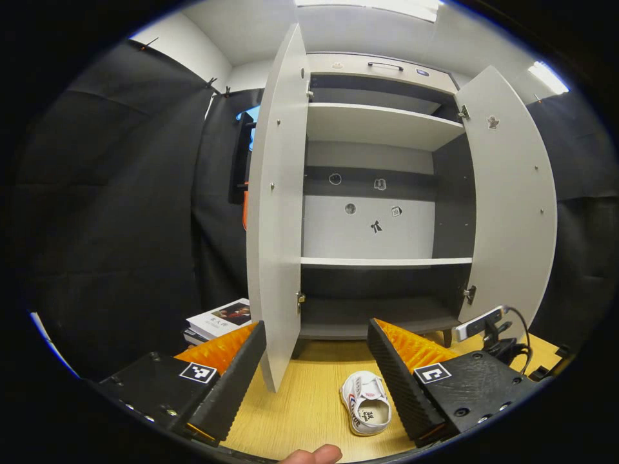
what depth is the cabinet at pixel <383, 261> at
427 millimetres

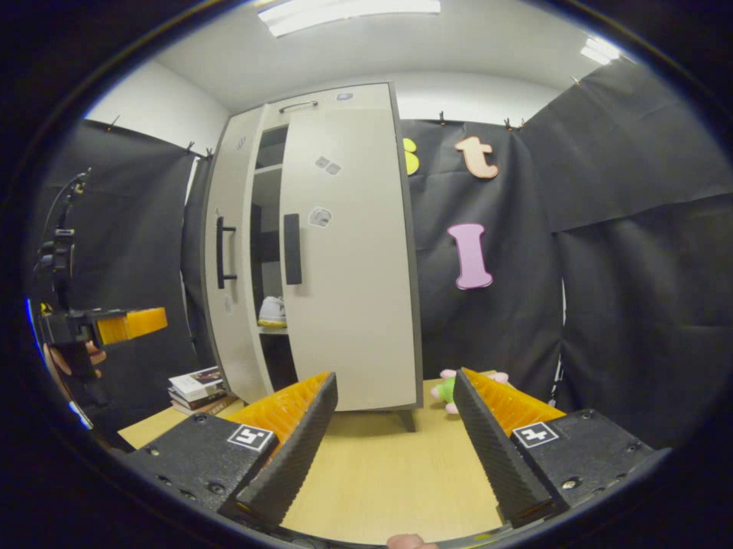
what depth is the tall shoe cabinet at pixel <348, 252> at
473 millimetres

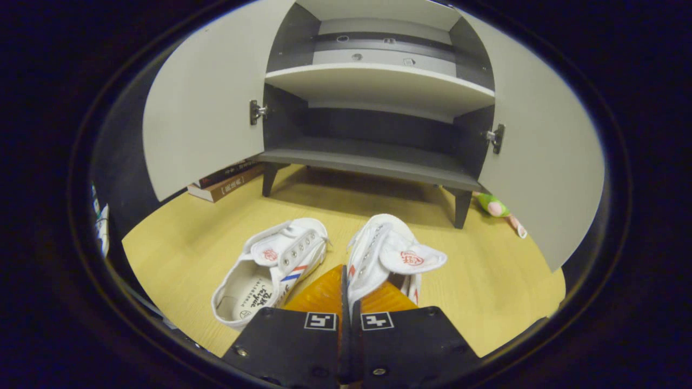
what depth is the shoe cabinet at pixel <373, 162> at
294 millimetres

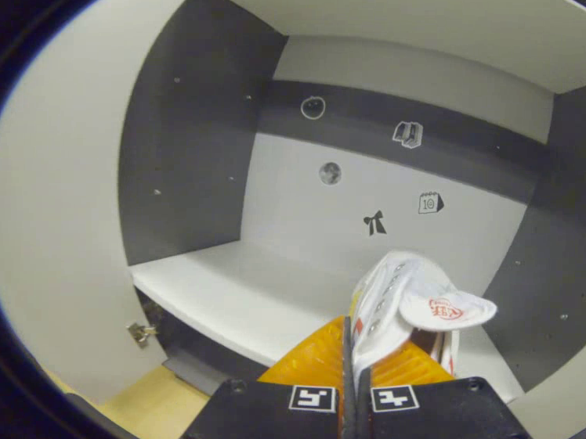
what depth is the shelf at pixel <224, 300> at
278 millimetres

